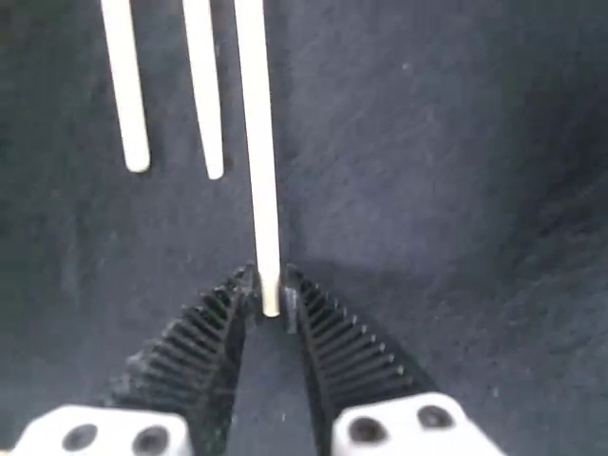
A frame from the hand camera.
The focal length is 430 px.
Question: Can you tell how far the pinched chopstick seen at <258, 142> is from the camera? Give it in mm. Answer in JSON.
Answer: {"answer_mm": 116}

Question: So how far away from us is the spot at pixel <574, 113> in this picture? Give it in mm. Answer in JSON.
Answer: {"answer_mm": 118}

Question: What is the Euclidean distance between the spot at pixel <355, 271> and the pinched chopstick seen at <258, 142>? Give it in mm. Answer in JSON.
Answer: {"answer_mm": 51}

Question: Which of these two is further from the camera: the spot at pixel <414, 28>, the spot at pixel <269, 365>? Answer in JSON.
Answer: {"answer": "spot at pixel <269, 365>"}

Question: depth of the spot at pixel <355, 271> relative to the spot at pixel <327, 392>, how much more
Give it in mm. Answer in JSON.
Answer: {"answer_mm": 49}

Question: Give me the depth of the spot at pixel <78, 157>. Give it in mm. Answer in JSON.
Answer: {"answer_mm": 122}

